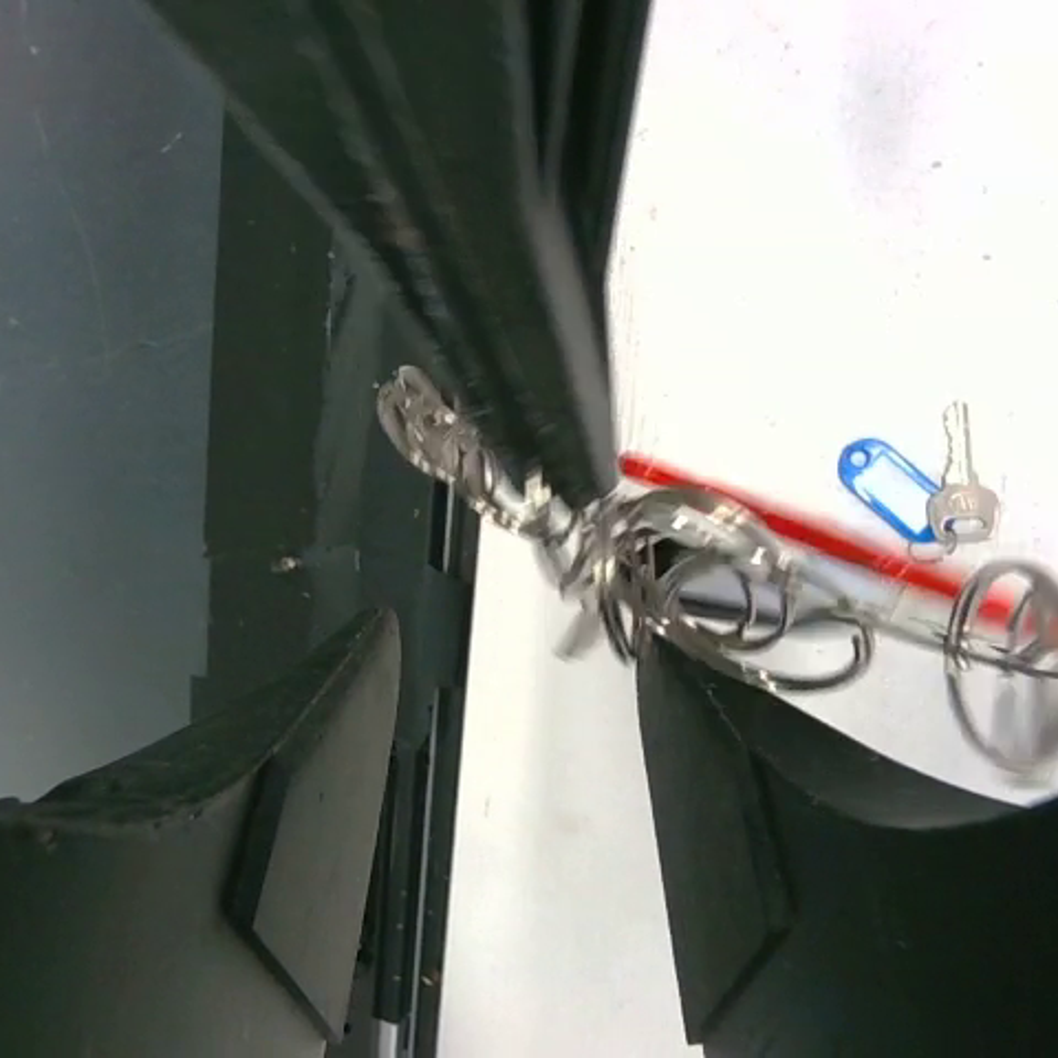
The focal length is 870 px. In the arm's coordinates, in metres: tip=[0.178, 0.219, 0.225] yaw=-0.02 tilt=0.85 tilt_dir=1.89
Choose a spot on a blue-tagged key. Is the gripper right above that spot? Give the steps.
Blue-tagged key: at (882, 479)
Where the gripper would land: (716, 533)
Offset right in the picture ≈ 0.064 m
Offset up in the picture ≈ 0.023 m
Picture right, in the arm's axes = (cos(yaw), sin(yaw)) = (cos(-0.02), sin(-0.02)) = (1.000, -0.020)
Picture up, in the arm's axes = (-sin(yaw), cos(yaw)) = (0.020, 1.000)
Move = offset right · picture right + offset up · picture up = 0.064 · (1.000, -0.020) + 0.023 · (0.020, 1.000) = (0.064, 0.022) m
Goal = tip + move = (0.178, 0.219) + (0.064, 0.022) = (0.242, 0.241) m
Distance to move = √(0.064² + 0.022²) = 0.068 m
Lined up (within 0.02 m)? 0.068 ≥ 0.02, so no
